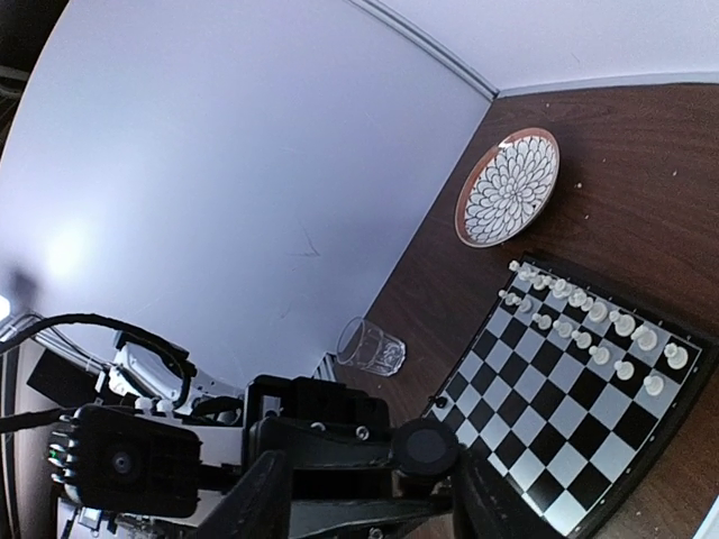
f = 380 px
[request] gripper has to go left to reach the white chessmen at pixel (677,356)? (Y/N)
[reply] N.
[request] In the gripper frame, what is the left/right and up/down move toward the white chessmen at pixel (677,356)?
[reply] 24.1 cm right and 6.6 cm down.
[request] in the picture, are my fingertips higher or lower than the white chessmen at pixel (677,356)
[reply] Lower.
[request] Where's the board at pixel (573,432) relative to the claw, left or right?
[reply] Right.
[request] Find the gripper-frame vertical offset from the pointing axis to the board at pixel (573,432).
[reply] 16.3 cm down.
